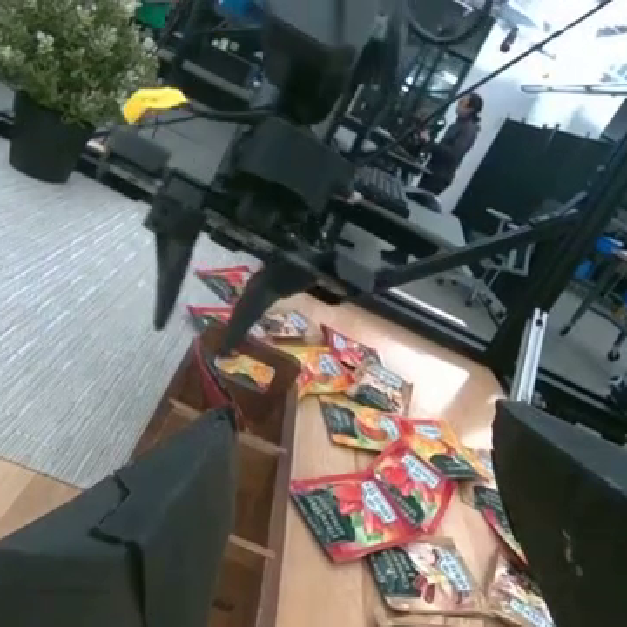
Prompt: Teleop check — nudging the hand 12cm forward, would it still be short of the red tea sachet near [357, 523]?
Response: Yes

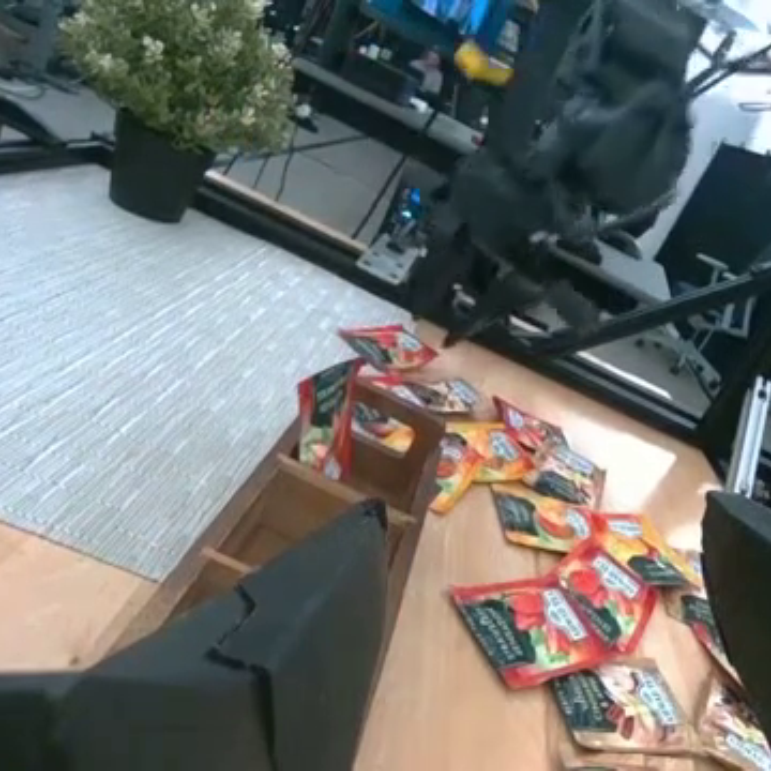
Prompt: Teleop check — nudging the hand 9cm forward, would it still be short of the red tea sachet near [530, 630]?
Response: Yes

